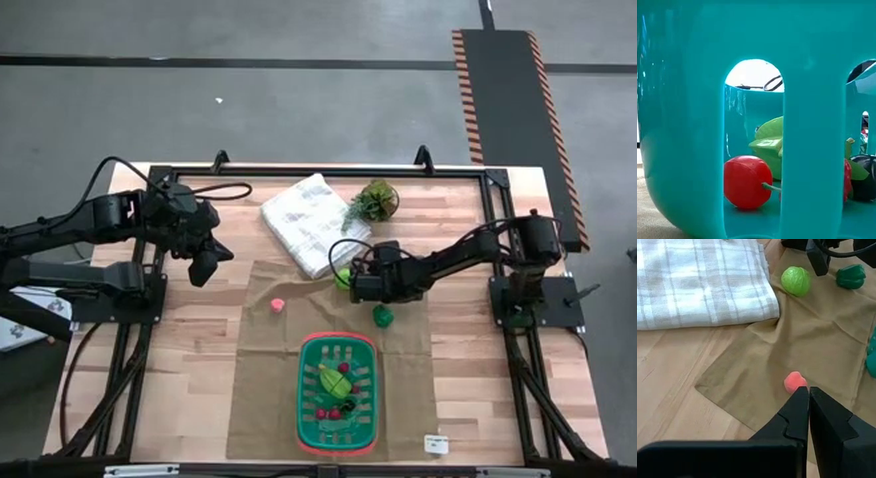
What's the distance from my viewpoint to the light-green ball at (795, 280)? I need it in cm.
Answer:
The depth is 35.2 cm.
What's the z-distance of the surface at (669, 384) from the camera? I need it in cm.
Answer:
I'd say 29.5 cm.
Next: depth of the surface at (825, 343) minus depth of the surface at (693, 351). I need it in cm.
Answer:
Around 5.1 cm, I think.
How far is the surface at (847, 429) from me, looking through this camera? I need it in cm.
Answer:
It's about 6.0 cm away.
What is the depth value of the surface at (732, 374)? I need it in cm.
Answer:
The surface at (732, 374) sits about 31.5 cm away.
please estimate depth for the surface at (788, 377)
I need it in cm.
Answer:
Its depth is about 31.3 cm.
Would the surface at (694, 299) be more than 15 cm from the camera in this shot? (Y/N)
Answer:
Y
